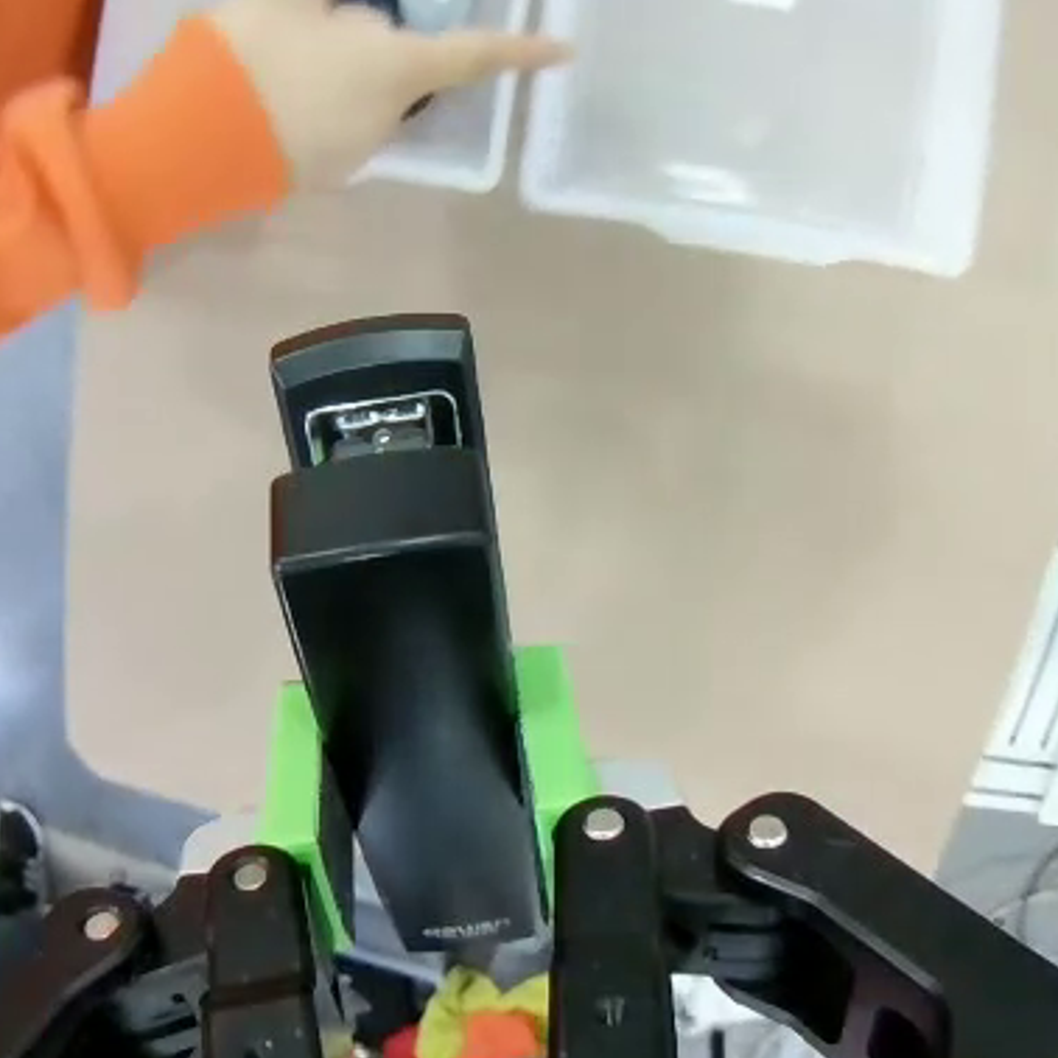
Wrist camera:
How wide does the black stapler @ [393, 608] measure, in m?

about 0.026 m

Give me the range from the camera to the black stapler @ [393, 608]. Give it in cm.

about 11.8 cm

